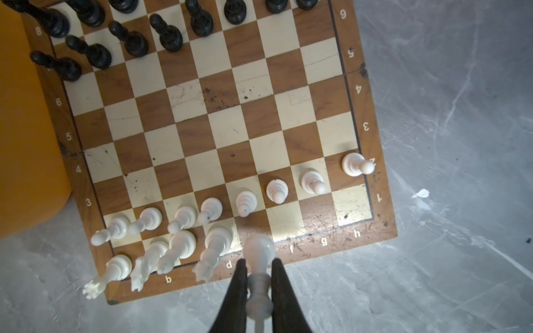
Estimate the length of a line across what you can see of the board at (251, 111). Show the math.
Real size ≈ 23.9 cm
Opposite edges: (62, 155), (369, 85)
Size in pixels = √((369 − 62)² + (155 − 85)²) = 315 px
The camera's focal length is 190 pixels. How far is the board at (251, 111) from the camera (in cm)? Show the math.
Distance from the camera = focal length × real size ÷ size in pixels = 190 × 23.9 ÷ 315 = 14.4 cm
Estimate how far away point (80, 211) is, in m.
0.150
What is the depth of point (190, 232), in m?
0.148
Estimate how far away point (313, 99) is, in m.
0.136
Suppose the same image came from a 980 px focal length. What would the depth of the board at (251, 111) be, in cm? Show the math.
Distance from the camera = focal length × real size ÷ size in pixels = 980 × 23.9 ÷ 315 = 74.4 cm
